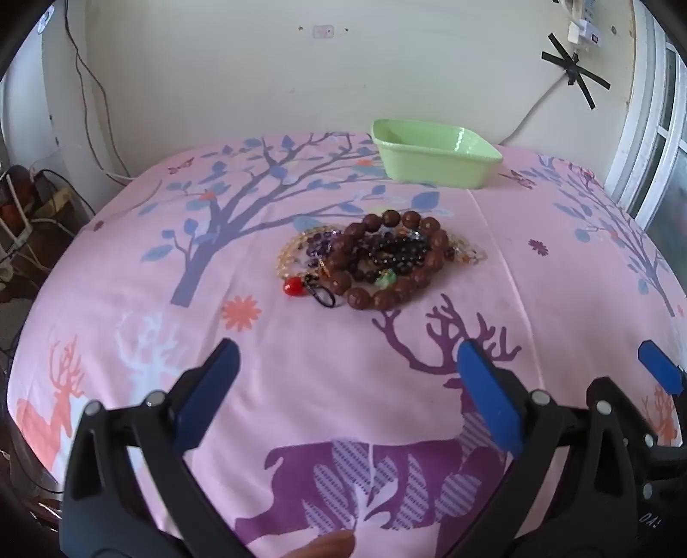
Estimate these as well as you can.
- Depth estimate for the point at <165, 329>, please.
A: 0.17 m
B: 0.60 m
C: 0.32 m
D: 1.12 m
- A: 0.17 m
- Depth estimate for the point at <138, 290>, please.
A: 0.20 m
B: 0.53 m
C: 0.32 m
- A: 0.20 m
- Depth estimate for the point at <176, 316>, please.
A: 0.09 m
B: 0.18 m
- B: 0.18 m
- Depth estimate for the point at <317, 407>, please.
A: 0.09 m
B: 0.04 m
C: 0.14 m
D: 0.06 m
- C: 0.14 m
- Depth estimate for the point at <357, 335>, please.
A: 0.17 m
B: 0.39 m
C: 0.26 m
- A: 0.17 m
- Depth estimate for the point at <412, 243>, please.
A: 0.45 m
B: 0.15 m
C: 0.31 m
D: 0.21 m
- D: 0.21 m
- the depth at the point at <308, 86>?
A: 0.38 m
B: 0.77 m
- A: 0.38 m
